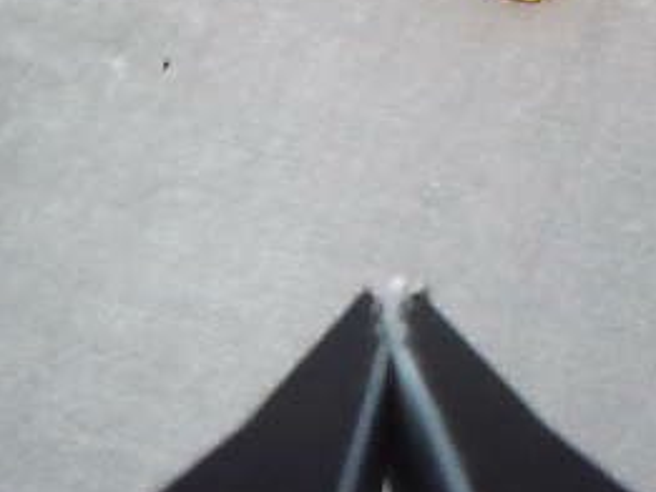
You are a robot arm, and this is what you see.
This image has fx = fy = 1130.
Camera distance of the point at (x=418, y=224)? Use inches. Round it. About 19 in.
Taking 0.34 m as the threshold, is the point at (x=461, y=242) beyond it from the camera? Yes.
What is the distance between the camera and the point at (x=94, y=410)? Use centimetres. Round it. About 46 cm.
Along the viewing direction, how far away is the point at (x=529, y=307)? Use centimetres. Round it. About 47 cm.
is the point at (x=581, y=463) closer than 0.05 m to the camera No.
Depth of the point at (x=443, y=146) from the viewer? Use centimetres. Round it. About 51 cm.
